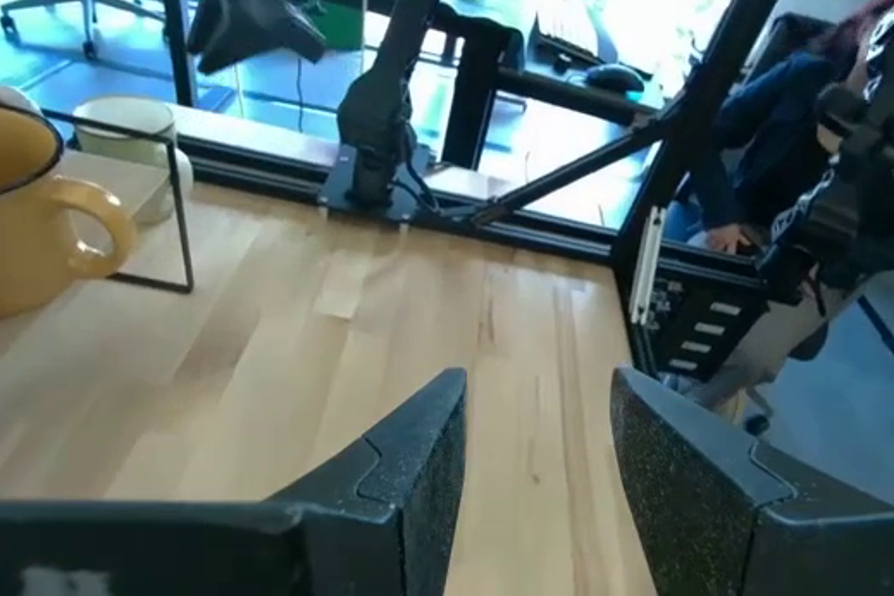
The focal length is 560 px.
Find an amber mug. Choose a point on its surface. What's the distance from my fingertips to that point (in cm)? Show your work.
Where the fingertips would meet: pixel (537, 389), depth ≈ 11.0 cm
Amber mug: pixel (11, 257), depth ≈ 33.0 cm
Forward = object depth - fingertip depth = 33.0 - 11.0 = 22.0 cm
Right of the fingertips ≈ -29.5 cm
Down from the fingertips ≈ -4.0 cm
Straight-line distance = √(forward² + right² + down²) = √(22.0² + (-29.5)² + (-4.0)²) = 37.0 cm
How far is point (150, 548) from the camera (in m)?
0.04
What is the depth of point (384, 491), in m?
0.06
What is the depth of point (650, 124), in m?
0.67
